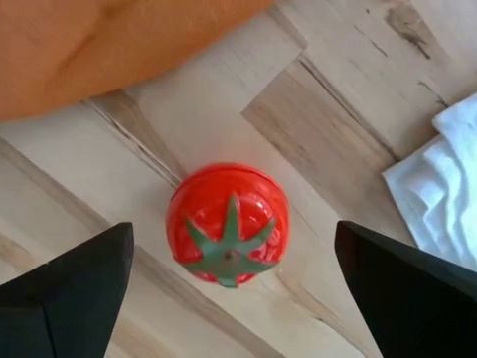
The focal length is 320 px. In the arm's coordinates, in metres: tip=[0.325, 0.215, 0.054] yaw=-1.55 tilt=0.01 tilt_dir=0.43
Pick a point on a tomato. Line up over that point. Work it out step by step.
Tomato: pixel (227, 218)
Where the gripper would land: (237, 218)
Offset right in the image ≈ -0.003 m
Offset up in the image ≈ 0.000 m
Image right, in the arm's axes = (cos(yaw), sin(yaw)) = (cos(-1.55), sin(-1.55)) = (0.021, -1.000)
Image up, in the arm's axes = (-sin(yaw), cos(yaw)) = (1.000, 0.021)
Move = offset right · image right + offset up · image up = -0.003 · (0.021, -1.000) + 0.000 · (1.000, 0.021) = (0.000, 0.003) m
Goal = tip + move = (0.325, 0.215) + (0.000, 0.003) = (0.325, 0.218) m
Length of the move = √(0.000² + 0.003²) = 0.003 m
Lined up before the move (within 0.02 m)? 0.003 < 0.02, so yes
